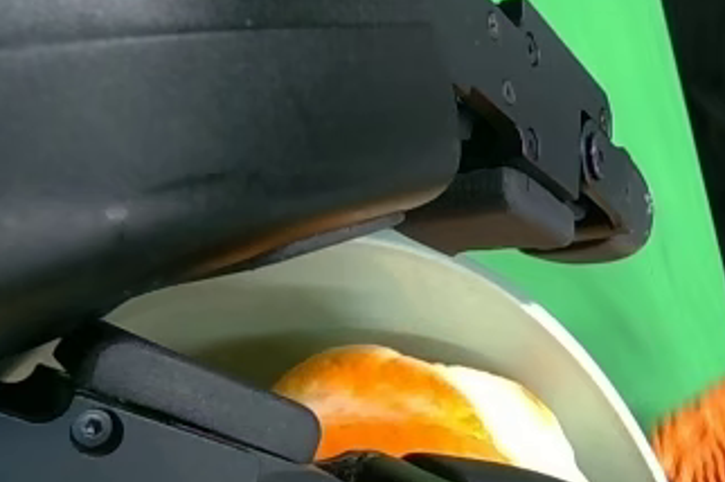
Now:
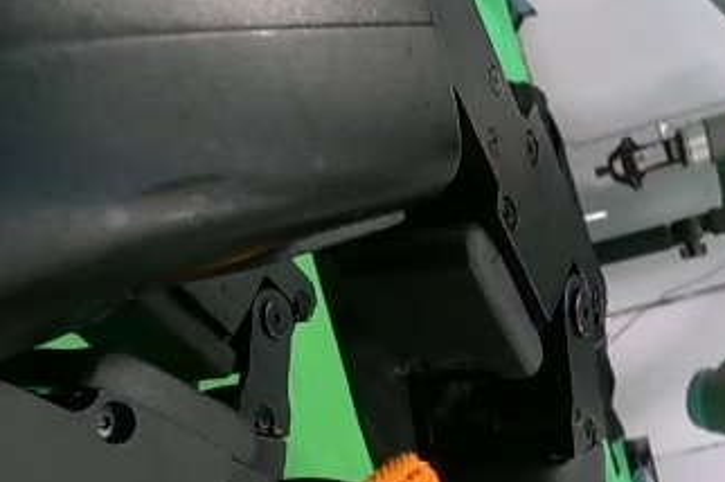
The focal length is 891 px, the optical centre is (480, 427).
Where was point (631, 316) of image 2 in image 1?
out of view
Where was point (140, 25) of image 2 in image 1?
on the gripper
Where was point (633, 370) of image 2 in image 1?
out of view
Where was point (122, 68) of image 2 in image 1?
on the gripper
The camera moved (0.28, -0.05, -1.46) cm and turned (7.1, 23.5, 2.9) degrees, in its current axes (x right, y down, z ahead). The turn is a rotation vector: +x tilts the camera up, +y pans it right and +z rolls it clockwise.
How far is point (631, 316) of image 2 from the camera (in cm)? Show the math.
In image 1: out of view, so can't triangulate
Depth ≈ 180.9 cm
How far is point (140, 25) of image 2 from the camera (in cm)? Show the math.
In image 1: it moves with the camera, so can't triangulate
Depth ≈ 6.4 cm
